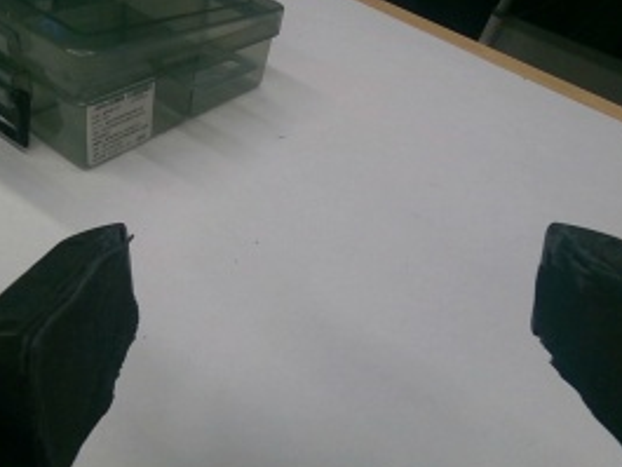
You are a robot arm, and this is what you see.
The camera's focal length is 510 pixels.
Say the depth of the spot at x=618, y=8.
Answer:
Around 148.9 centimetres
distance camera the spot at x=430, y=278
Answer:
Around 21.3 centimetres
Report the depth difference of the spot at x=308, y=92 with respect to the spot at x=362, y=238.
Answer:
Around 8.2 centimetres
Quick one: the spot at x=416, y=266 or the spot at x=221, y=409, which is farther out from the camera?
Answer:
The spot at x=416, y=266
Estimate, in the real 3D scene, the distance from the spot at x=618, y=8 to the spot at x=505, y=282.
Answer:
Around 164.5 centimetres
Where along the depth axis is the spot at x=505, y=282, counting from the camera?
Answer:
Around 22.3 centimetres
